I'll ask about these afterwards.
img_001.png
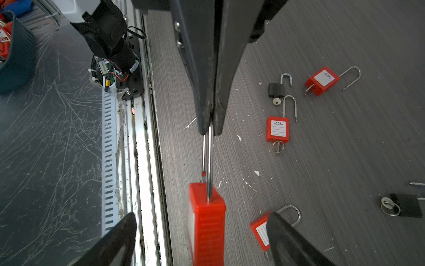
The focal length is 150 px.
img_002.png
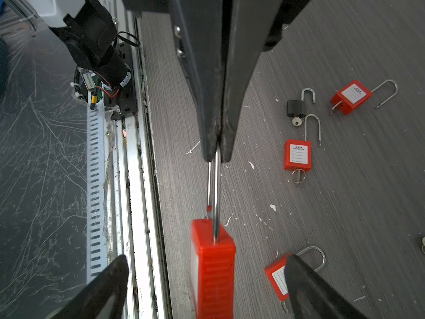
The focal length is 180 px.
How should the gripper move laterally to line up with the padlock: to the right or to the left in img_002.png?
right
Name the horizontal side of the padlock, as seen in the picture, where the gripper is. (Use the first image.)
left
